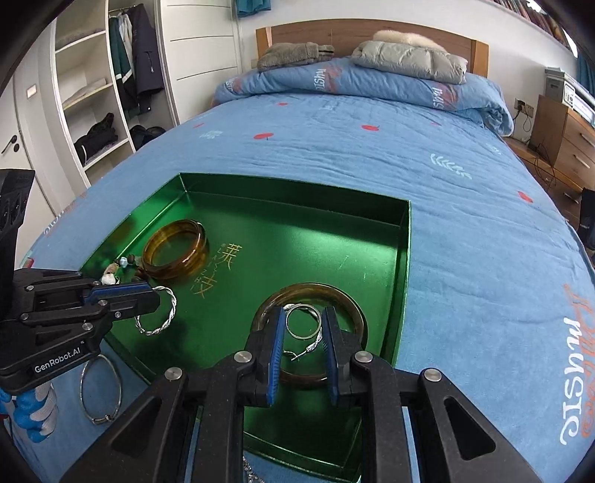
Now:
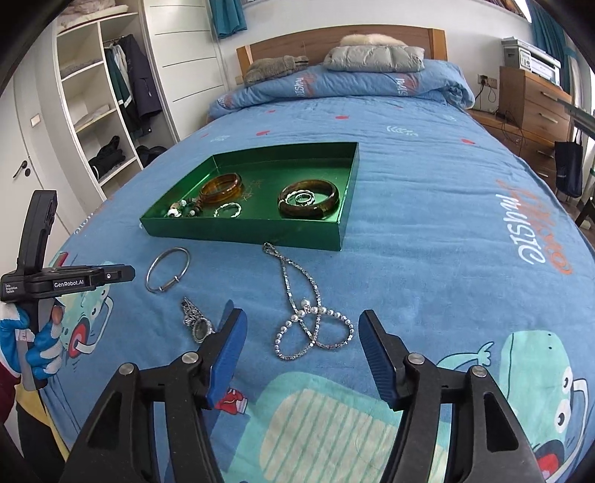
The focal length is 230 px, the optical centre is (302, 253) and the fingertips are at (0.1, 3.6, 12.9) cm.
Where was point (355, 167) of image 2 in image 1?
[406, 258]
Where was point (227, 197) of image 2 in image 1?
[177, 274]
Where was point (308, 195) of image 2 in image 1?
[310, 319]
